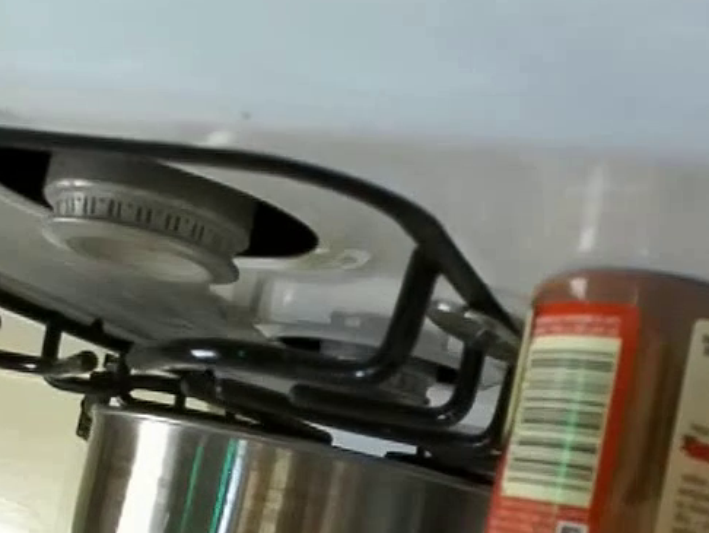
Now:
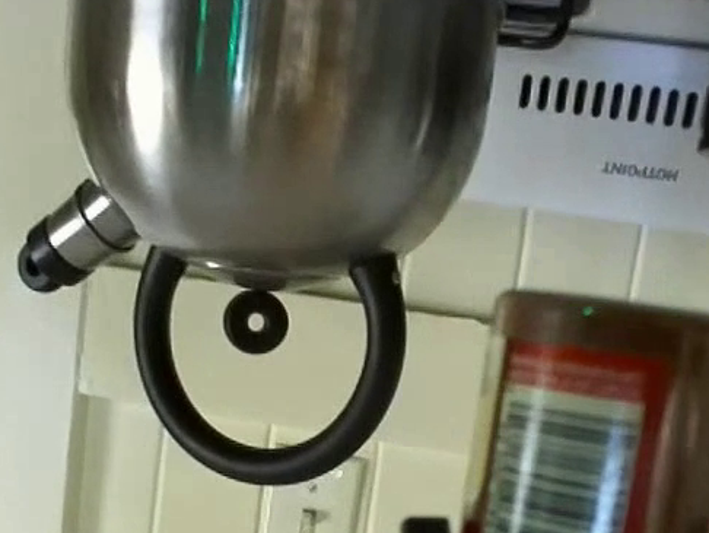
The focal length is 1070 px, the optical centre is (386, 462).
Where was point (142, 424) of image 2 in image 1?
out of view
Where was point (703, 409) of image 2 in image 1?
moved
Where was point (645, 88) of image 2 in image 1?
out of view
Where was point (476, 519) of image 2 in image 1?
moved
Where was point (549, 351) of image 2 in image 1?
moved
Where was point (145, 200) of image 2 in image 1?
out of view
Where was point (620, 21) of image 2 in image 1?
hidden
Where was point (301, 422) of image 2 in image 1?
out of view
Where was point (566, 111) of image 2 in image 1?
out of view
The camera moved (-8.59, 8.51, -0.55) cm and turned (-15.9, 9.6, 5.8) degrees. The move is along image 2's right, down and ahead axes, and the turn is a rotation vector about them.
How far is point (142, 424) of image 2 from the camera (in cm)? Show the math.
Match in image 1: out of view, so can't triangulate
Depth ≈ 83.2 cm
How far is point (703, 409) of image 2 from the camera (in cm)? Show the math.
Match in image 1: it moved, so can't triangulate
Depth ≈ 13.6 cm
